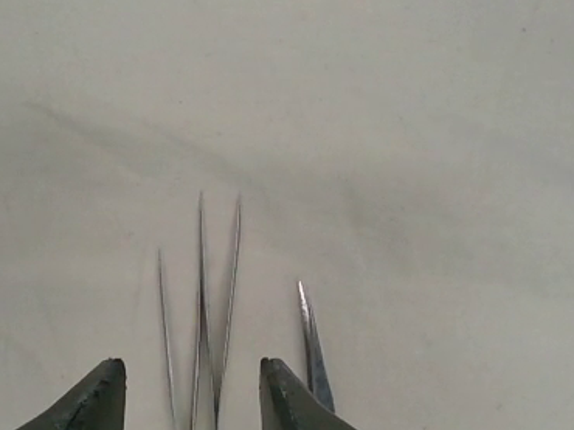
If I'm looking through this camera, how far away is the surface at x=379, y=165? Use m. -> 0.266 meters
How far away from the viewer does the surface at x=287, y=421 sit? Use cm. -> 9.8 centimeters
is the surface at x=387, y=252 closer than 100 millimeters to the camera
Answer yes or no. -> no
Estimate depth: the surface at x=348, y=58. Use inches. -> 10.1 inches
